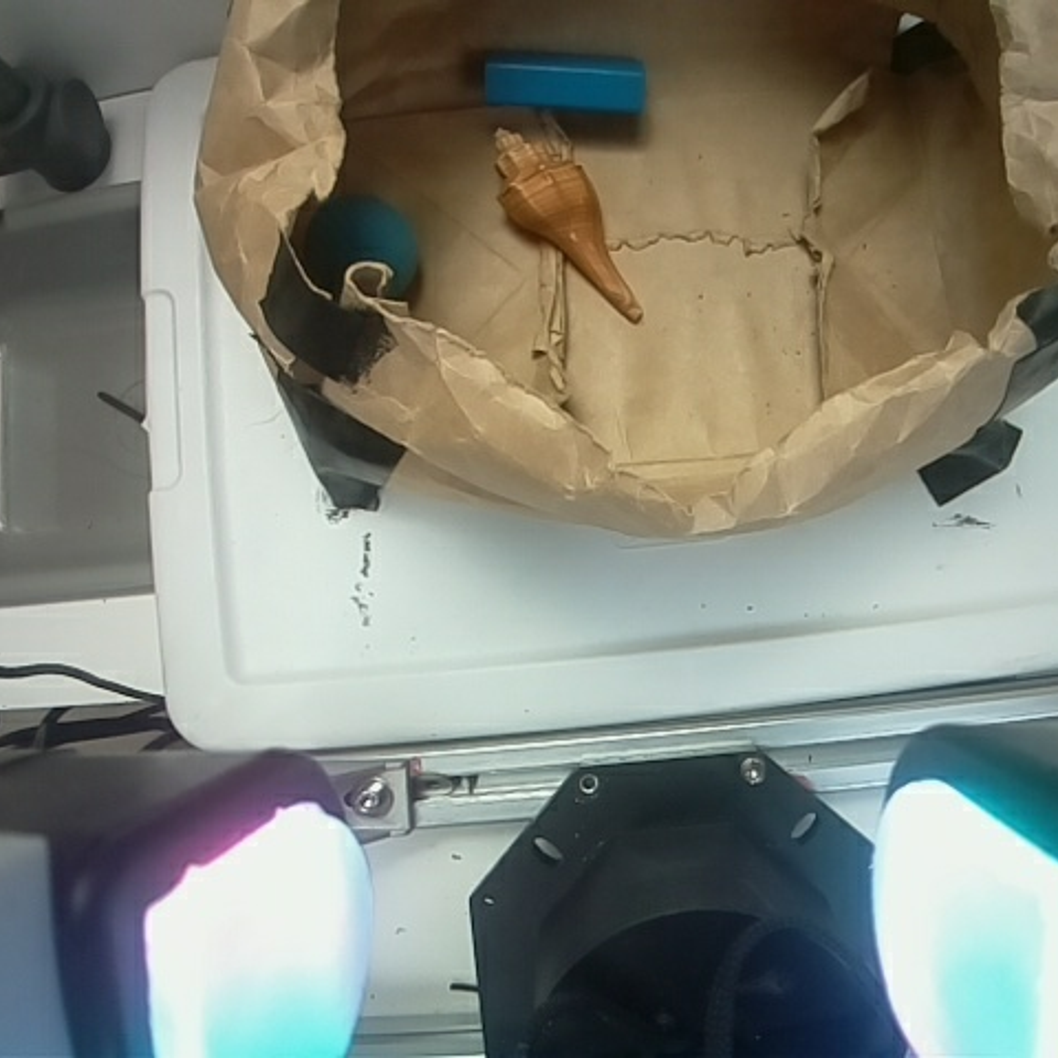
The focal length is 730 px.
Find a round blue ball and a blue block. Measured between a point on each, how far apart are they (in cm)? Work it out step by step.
Round blue ball: pixel (366, 241), depth ≈ 27.2 cm
Blue block: pixel (565, 84), depth ≈ 26.9 cm
Gap in the image plane ≈ 9.6 cm
Depth gap = 27.2 - 26.9 = 0.3 cm
Straight-line distance = √(gap in the image plane² + depth gap²) = √(9.6² + 0.3²) = 9.6 cm
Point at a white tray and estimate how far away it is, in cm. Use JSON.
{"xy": [651, 620], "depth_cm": 28.3}
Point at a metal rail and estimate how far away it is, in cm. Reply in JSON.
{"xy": [849, 739], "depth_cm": 27.9}
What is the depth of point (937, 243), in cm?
28.6
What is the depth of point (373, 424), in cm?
17.2
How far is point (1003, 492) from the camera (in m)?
0.285
